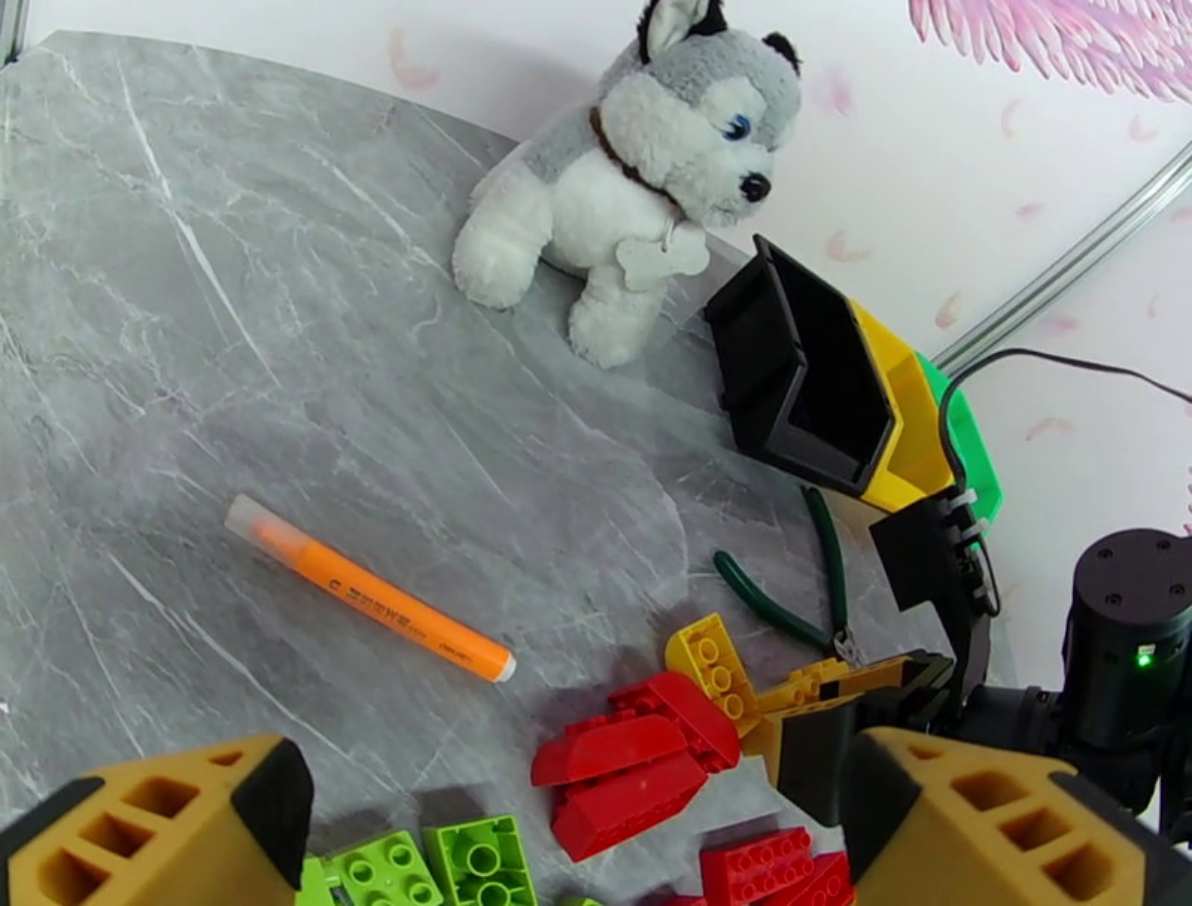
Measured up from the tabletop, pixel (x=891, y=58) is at 0.271 meters.
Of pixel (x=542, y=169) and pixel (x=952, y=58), pixel (x=952, y=58) is higher.
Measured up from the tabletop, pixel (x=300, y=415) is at 0.000 meters.
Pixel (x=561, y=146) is 0.099 meters above the tabletop.
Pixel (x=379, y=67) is 0.021 meters above the tabletop.
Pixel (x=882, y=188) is 0.157 meters above the tabletop.
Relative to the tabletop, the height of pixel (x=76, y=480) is 0.000 meters.
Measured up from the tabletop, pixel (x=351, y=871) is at 0.023 meters.
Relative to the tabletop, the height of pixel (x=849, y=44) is 0.251 meters.
